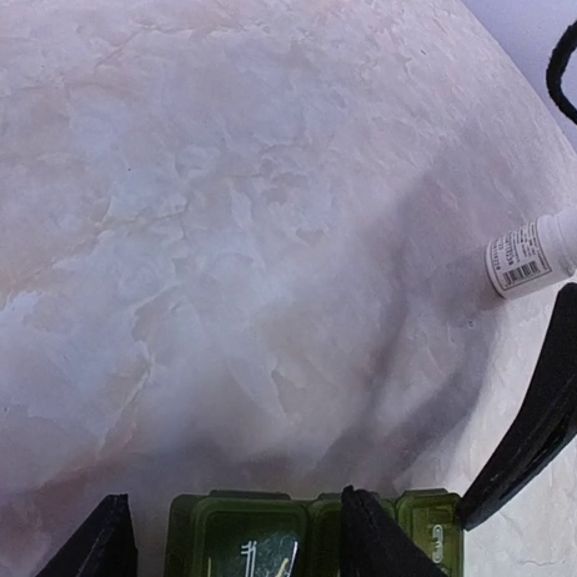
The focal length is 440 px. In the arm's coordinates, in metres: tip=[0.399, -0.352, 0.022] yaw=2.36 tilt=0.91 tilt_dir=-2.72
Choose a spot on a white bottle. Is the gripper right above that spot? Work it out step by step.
White bottle: pixel (541, 254)
Spot straight below the gripper: (235, 514)
Offset right in the picture ≈ 0.153 m
Offset up in the picture ≈ 0.091 m
Picture right, in the arm's axes = (cos(yaw), sin(yaw)) = (cos(2.36), sin(2.36)) = (-0.710, 0.704)
Picture up, in the arm's axes = (-sin(yaw), cos(yaw)) = (-0.704, -0.710)
Move = offset right × picture right + offset up × picture up = 0.153 × (-0.710, 0.704) + 0.091 × (-0.704, -0.710) = (-0.173, 0.043) m
New position = tip + move = (0.399, -0.352) + (-0.173, 0.043) = (0.226, -0.309) m
Length of the move = √((-0.173)² + 0.043²) = 0.178 m
Lined up (within 0.02 m)? 0.178 ≥ 0.02, so no
